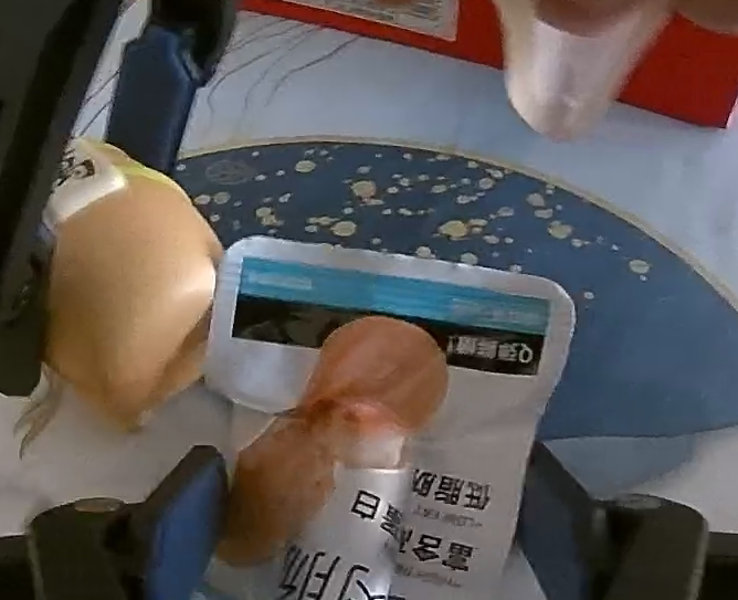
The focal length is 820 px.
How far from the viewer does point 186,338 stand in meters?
0.15

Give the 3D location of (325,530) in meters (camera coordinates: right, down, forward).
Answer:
(-0.007, 0.037, 0.129)

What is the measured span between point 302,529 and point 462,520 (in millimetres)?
26

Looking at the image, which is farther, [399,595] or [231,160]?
[231,160]

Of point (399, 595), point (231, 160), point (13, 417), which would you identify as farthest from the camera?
point (231, 160)

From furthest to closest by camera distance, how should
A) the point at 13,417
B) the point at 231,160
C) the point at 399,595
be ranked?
the point at 231,160
the point at 13,417
the point at 399,595

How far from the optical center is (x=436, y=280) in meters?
0.14

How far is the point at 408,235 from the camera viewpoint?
0.21 meters

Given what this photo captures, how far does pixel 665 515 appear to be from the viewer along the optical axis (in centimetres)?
9.4

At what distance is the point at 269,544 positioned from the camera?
12.9cm

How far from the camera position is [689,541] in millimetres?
87

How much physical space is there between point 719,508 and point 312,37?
0.659 ft

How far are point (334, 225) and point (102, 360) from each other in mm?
85

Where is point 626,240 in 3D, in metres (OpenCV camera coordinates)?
(0.068, -0.015, 0.209)

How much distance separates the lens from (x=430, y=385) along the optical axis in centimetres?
13.9

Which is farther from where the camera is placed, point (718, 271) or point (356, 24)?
point (356, 24)

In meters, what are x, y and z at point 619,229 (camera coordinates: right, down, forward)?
(0.067, -0.019, 0.212)

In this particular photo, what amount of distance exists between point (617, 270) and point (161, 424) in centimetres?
11.6

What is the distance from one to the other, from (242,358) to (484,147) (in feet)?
0.37

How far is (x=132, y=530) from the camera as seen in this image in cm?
9.5

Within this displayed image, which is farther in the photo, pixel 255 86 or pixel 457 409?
pixel 255 86

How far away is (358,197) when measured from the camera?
0.22 meters

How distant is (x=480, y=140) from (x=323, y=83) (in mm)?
56
